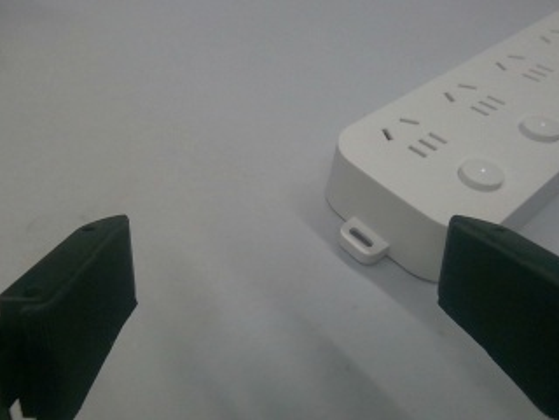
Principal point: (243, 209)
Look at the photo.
Prompt: x, y, z in cm of the power strip relative to the camera (x right, y down, z forward)?
Response: (8.9, -2.4, 14.4)

Prompt: where is the round button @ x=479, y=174 relative to the camera? answer as x, y, z in cm, using x right, y down, z forward.
Response: (8.2, -1.2, 13.1)

